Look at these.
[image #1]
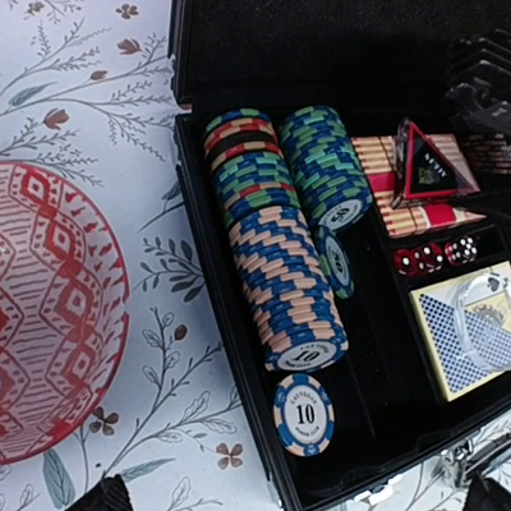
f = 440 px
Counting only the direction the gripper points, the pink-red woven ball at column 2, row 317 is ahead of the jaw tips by 84 millimetres.
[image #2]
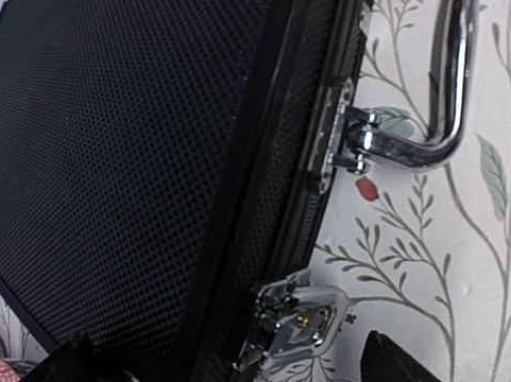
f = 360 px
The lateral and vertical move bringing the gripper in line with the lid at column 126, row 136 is 28 millimetres to the left and 55 millimetres up.
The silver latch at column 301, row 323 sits 22 millimetres from the gripper's fingertips.
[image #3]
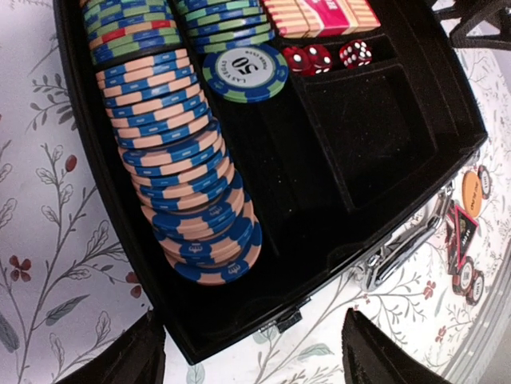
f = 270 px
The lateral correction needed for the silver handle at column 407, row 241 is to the right.
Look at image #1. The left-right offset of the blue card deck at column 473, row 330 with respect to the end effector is 100 millimetres to the right.
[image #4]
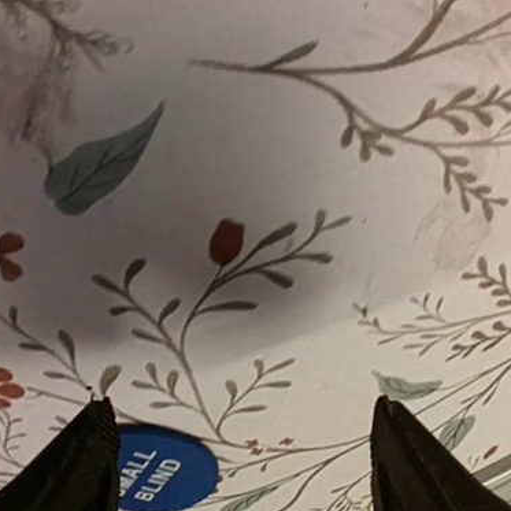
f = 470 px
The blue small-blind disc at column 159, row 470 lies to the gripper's left.
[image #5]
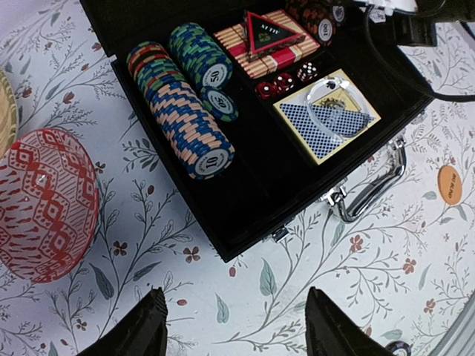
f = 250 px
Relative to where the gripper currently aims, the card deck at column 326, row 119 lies 78 millimetres to the right and 42 millimetres up.
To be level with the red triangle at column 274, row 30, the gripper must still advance 196 millimetres.
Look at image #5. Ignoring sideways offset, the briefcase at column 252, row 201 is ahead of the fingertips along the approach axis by 109 millimetres.
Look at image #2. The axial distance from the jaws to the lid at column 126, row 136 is 28 millimetres.
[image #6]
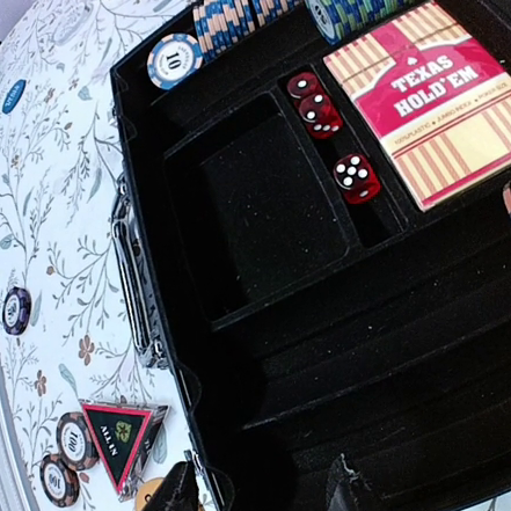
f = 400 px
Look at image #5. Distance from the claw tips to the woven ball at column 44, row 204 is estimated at 199 millimetres.
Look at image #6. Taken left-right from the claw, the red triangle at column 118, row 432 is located 78 millimetres to the left.
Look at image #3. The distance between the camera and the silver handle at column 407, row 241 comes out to 174 millimetres.
